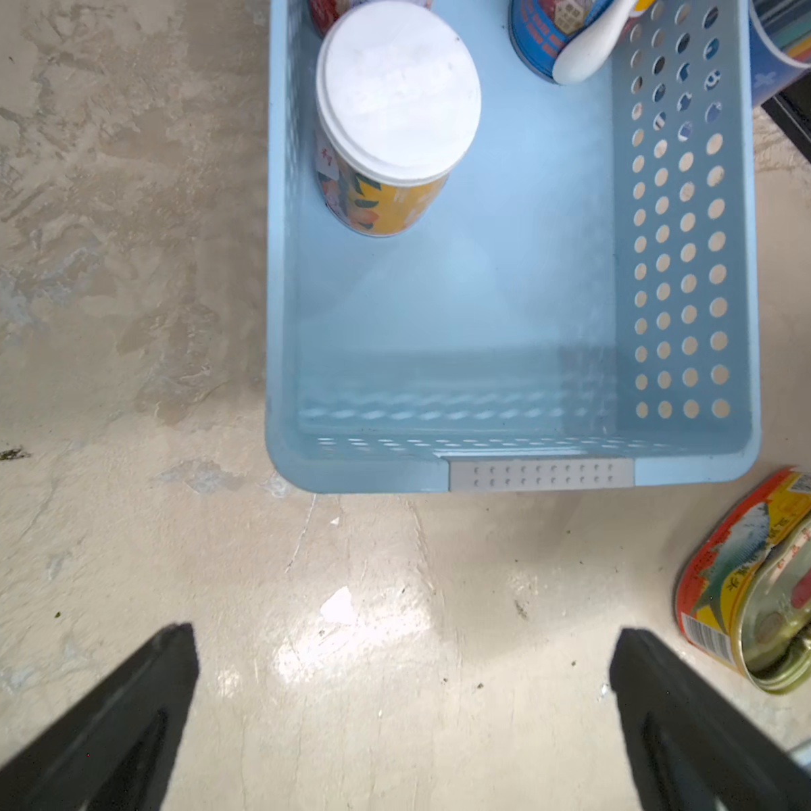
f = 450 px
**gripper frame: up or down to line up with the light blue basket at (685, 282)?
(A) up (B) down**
(A) up

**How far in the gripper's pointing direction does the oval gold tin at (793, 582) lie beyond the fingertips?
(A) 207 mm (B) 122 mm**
(B) 122 mm

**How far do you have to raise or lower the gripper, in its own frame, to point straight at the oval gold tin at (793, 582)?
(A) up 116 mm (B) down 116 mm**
(B) down 116 mm

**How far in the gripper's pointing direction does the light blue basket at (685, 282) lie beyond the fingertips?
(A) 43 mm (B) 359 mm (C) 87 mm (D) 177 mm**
(D) 177 mm

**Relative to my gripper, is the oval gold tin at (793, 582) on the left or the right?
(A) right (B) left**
(A) right

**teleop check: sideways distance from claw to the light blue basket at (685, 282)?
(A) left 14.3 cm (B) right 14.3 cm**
(B) right 14.3 cm

